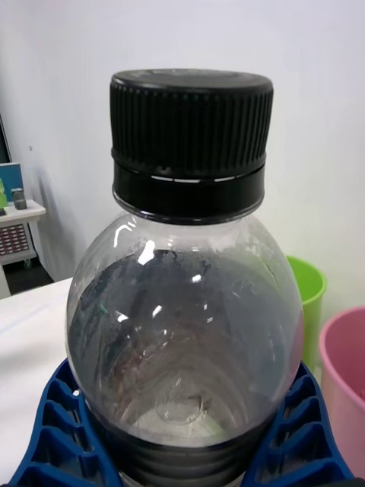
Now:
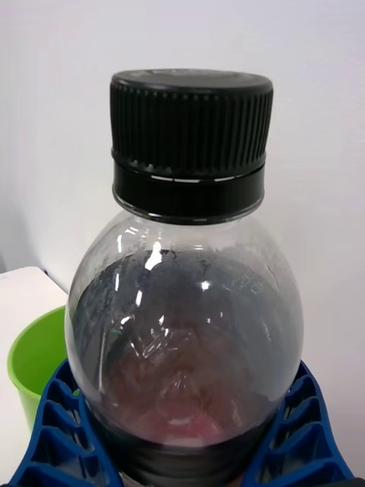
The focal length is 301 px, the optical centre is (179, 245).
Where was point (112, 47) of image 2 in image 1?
[233, 32]
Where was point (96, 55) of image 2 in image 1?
[214, 44]
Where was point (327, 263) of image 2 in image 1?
out of view
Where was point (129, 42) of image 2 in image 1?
[252, 23]
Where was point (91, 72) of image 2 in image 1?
[207, 61]
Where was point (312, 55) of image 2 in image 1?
out of view
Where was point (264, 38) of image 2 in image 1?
out of view
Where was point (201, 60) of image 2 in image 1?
[337, 17]
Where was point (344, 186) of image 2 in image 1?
out of view
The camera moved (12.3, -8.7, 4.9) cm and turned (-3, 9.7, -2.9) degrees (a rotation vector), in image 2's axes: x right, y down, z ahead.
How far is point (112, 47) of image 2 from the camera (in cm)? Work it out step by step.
Same point in image 1: (233, 32)
Lens distortion: too large to triangulate
Estimated depth ~ 43.4 cm
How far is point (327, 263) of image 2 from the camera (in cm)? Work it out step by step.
Same point in image 1: out of view, so can't triangulate
Estimated depth ~ 29.3 cm
